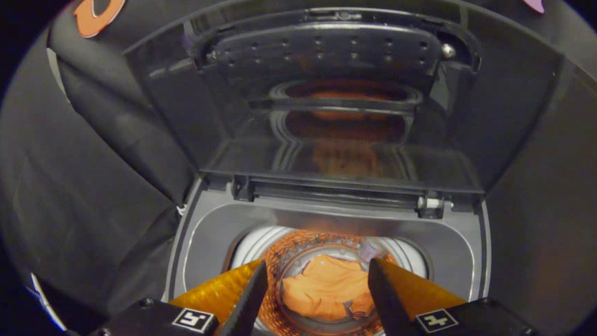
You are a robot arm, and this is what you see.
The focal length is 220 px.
For the drum and the spot at column 270, row 101, whose distance to the camera is larger?
The drum
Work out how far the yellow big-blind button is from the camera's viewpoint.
Yellow big-blind button not visible
